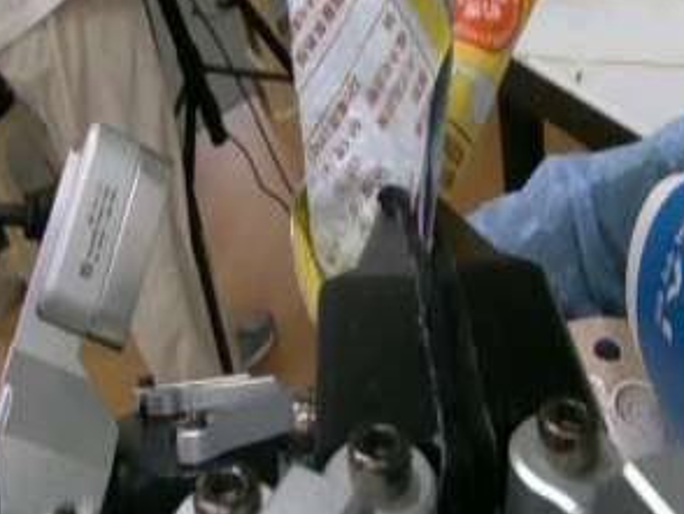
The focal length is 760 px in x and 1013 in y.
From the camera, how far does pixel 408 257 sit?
123 millimetres

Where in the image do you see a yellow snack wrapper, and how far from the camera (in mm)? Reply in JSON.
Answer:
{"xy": [357, 26], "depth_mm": 137}

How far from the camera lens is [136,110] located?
1176 mm

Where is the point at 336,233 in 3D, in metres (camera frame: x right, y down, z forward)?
(-0.001, -0.003, 0.148)

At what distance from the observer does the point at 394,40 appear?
0.136 meters

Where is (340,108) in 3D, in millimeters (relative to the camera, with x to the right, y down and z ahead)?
(0, -21, 142)

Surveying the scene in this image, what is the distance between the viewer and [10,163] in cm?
230.0

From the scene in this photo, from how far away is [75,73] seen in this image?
112.0cm

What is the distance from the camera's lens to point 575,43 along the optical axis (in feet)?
1.692

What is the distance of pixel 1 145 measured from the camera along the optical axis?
2.268m

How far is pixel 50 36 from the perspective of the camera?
1.089 meters
